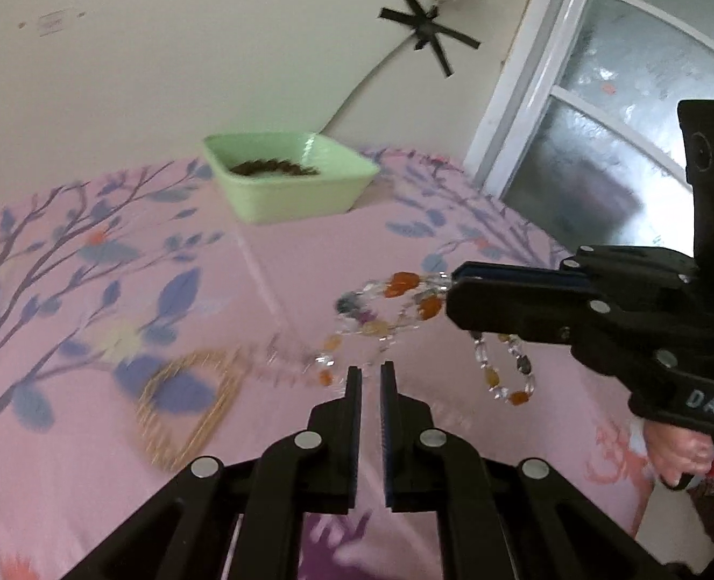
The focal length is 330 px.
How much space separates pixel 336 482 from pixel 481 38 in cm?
68.4

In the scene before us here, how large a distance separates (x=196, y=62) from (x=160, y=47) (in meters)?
0.051

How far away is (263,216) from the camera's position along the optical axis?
302 mm

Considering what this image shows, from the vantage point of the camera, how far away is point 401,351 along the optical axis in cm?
23.2

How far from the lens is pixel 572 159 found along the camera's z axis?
51.3 centimetres

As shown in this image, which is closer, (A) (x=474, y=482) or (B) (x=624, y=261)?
(A) (x=474, y=482)

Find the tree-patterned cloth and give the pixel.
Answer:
(71,304)

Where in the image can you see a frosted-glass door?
(609, 143)

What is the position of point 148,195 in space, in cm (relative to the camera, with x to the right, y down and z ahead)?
(-23.6, -10.7, 31.0)

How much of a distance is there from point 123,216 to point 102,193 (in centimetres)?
7.1

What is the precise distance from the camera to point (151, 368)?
170 millimetres

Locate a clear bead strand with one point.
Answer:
[281,353]

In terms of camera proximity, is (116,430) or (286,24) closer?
(116,430)

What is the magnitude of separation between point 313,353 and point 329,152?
302 mm

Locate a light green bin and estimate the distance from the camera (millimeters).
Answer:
(292,186), 288 millimeters

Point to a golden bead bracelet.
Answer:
(184,407)

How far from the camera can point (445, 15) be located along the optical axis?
0.386 meters

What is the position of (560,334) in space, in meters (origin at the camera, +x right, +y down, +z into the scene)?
(0.063, 0.014, 0.088)

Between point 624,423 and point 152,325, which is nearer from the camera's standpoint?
point 152,325

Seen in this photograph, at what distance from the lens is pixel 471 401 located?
0.214 m

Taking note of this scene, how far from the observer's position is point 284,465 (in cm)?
6.9

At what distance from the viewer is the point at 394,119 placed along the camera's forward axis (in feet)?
1.651
